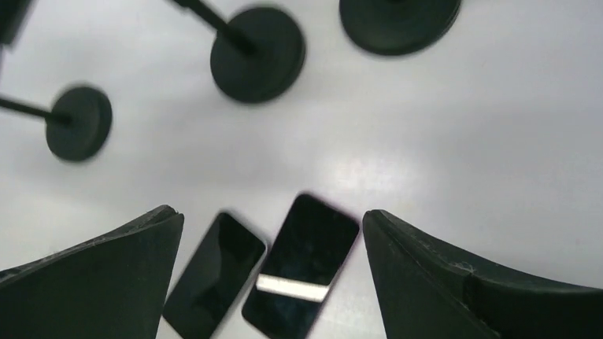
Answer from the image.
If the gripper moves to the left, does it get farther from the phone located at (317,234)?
Yes
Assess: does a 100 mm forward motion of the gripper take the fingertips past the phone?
Yes
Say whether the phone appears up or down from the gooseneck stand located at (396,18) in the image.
Down
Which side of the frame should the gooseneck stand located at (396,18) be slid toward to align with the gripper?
Left
